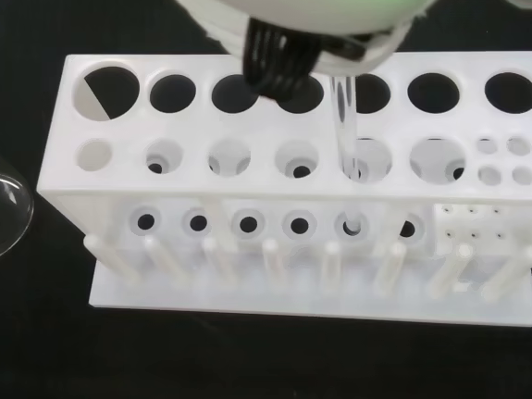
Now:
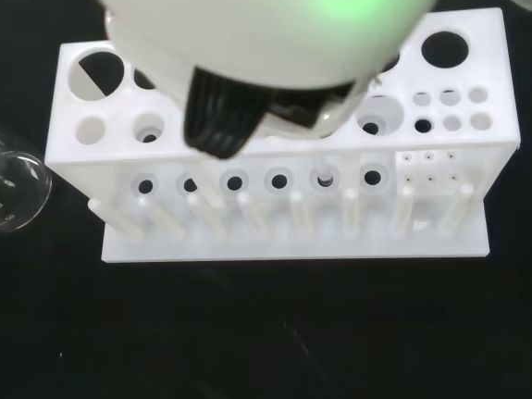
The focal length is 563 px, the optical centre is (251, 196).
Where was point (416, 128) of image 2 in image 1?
[480, 178]
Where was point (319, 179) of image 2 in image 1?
[346, 226]
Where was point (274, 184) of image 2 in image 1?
[293, 229]
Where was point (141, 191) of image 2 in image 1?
[140, 226]
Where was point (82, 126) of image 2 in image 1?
[85, 149]
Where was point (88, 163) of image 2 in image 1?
[89, 193]
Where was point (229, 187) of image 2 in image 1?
[242, 229]
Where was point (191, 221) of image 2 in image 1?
[197, 265]
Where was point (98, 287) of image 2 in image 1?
[82, 336]
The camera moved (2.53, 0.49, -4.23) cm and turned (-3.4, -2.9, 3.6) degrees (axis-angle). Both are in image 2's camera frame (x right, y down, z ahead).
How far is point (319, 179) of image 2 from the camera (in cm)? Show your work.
Same point in image 1: (346, 226)
Lens distortion: small
Without the rotation = (346, 226) rotated by (3.4, 2.9, -3.6) degrees = (376, 186)
Disparity in x = 376 - 319 = 57 px
Pixels from centre = 376 - 251 = 125 px
Depth = (focal length * move right - pixels from centre * move ahead) / disparity = (563 * 2.53 - 125 * (-4.23)) / 57 = (1424.39 - (-528.75)) / 57 = 1953.14 / 57 = 34.3 cm
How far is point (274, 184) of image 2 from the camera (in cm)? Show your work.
Same point in image 1: (293, 229)
Lens distortion: small
Without the rotation = (293, 229) rotated by (3.4, 2.9, -3.6) degrees = (323, 192)
Disparity in x = 323 - 274 = 49 px
Pixels from centre = 323 - 251 = 72 px
Depth = (focal length * move right - pixels from centre * move ahead) / disparity = (563 * 2.53 - 72 * (-4.23)) / 49 = (1424.39 - (-304.56)) / 49 = 1728.95 / 49 = 35.3 cm
